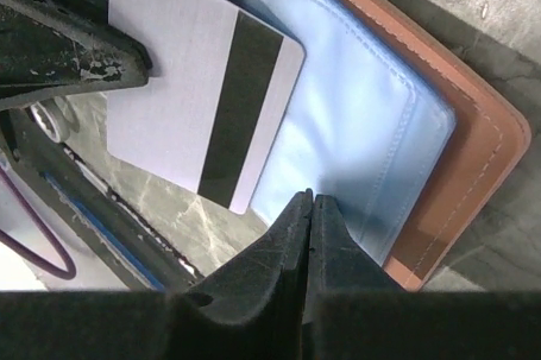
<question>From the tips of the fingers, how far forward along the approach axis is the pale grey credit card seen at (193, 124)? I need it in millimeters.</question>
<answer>25</answer>
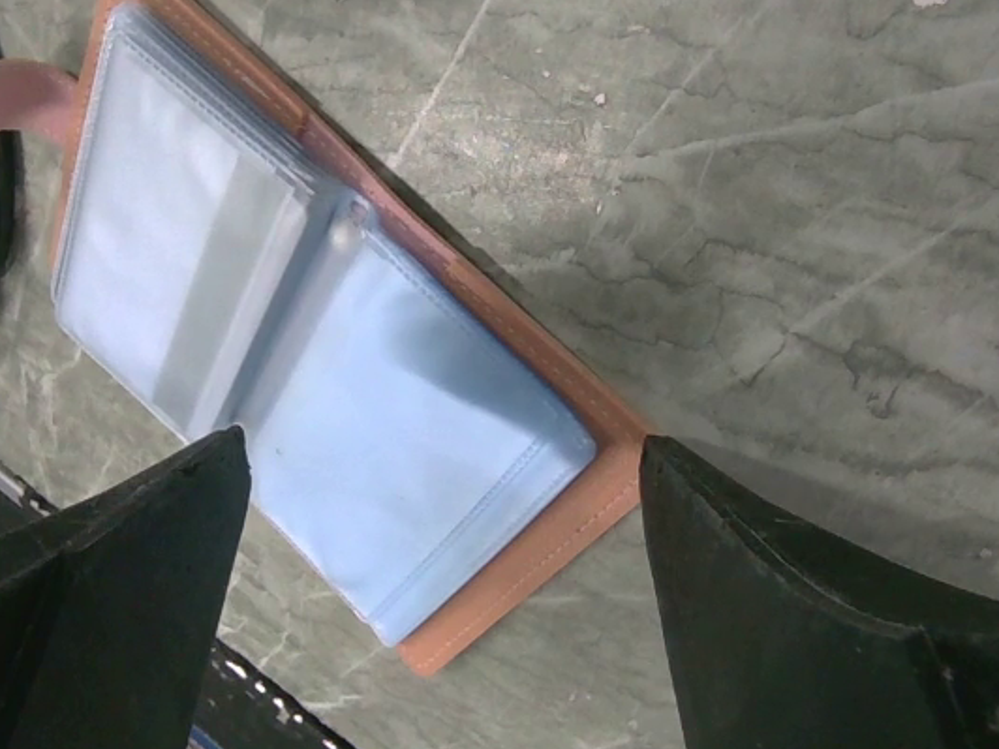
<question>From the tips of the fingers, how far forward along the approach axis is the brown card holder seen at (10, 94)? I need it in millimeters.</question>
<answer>91</answer>
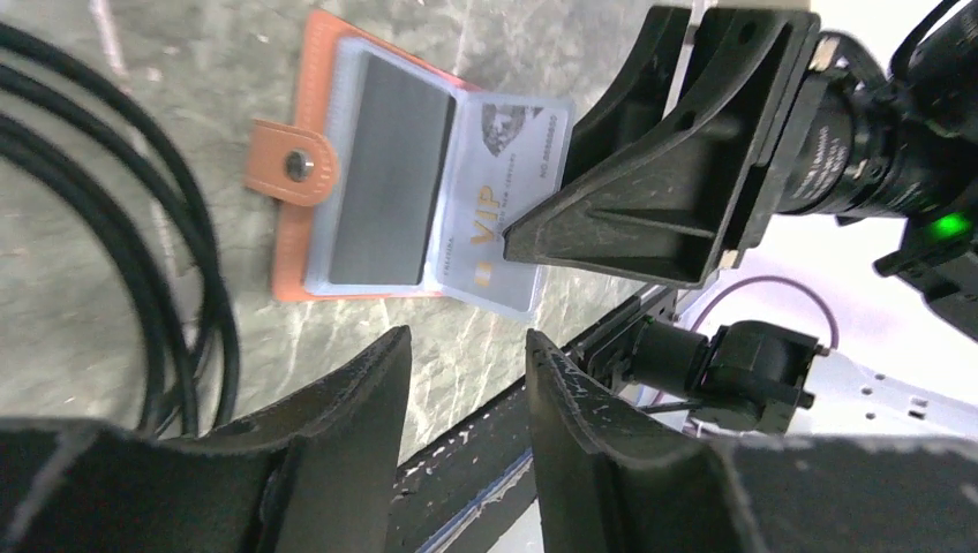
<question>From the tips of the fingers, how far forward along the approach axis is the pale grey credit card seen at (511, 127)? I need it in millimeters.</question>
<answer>105</answer>
